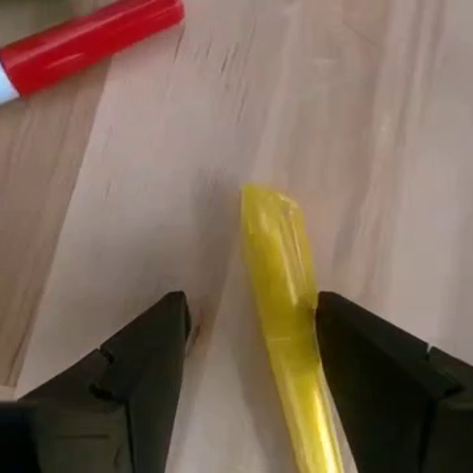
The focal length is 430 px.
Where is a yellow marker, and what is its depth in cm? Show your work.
Location: (283, 305)
Opposite edges: (261, 334), (315, 324)
Apparent span = √((315 - 261)² + (334 - 324)²) = 55 px
Actual span ≈ 1.2 cm
Depth = focal length × actual span / apparent span = 430 × 1.2 / 55 = 9.4 cm
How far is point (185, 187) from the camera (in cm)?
8.8
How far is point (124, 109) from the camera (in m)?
0.088
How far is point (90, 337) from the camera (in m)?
0.089
